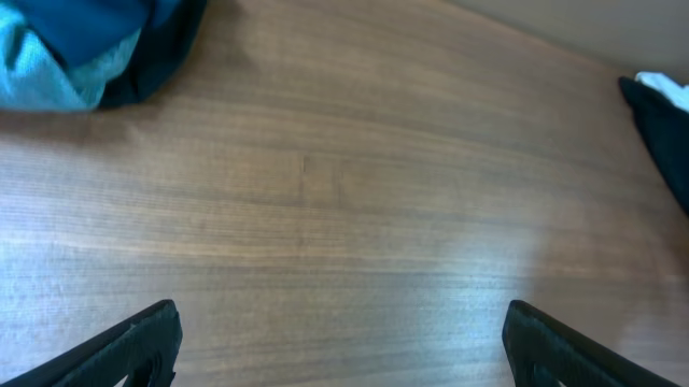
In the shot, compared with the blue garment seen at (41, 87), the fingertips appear lower.
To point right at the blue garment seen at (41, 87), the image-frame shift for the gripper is up.
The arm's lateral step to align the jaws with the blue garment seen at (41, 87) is 170 millimetres to the left.
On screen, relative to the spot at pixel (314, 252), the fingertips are lower.
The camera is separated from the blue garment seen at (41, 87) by 194 millimetres.
